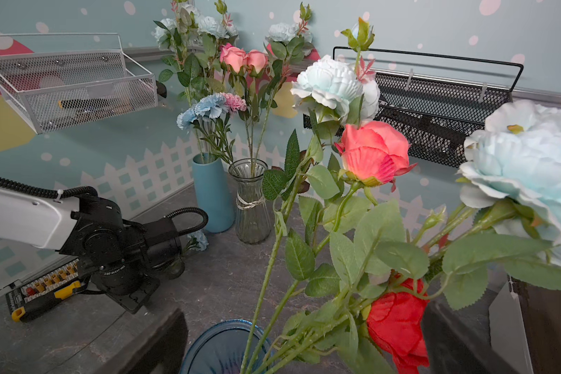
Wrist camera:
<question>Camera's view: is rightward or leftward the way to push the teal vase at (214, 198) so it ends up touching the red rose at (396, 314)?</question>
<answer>rightward</answer>
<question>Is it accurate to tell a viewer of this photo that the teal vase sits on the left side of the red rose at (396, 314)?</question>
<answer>yes</answer>
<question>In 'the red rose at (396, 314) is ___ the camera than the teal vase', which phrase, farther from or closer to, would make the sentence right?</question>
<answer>closer to</answer>
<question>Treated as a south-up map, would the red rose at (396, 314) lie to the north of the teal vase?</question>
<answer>yes</answer>
